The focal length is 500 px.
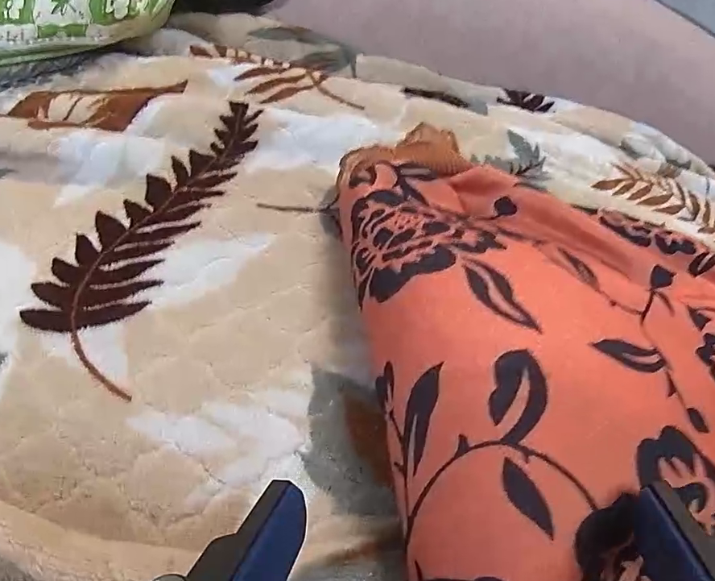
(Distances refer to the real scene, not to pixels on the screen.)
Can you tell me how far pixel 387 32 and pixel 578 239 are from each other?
311 millimetres

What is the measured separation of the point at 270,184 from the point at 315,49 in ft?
0.73

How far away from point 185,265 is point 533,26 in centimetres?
41.4

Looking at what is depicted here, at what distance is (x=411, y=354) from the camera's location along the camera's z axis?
0.469 ft

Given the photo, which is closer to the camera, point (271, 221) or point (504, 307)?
point (504, 307)

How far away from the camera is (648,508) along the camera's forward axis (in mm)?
87

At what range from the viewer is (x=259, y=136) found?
302 millimetres

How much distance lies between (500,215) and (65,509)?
22.9cm

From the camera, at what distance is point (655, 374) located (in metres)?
0.13

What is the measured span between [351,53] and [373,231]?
0.31m

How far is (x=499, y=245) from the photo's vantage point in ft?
0.57

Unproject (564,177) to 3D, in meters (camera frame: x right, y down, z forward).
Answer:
(0.164, -0.096, 0.371)

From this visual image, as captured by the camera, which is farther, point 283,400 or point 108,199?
point 108,199

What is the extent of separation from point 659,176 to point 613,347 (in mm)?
376

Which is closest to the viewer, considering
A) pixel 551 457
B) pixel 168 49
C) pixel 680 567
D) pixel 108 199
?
pixel 680 567

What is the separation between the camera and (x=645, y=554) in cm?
8.3

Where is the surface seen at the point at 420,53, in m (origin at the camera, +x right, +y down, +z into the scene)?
(0.050, -0.231, 0.439)

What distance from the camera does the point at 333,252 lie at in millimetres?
244

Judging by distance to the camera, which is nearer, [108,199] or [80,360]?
[80,360]

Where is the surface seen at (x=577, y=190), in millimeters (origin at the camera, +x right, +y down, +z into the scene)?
(164, -80, 345)

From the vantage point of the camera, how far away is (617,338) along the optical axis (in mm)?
140

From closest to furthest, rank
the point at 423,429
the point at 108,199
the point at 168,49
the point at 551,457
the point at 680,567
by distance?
the point at 680,567, the point at 551,457, the point at 423,429, the point at 108,199, the point at 168,49

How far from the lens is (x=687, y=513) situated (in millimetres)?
76
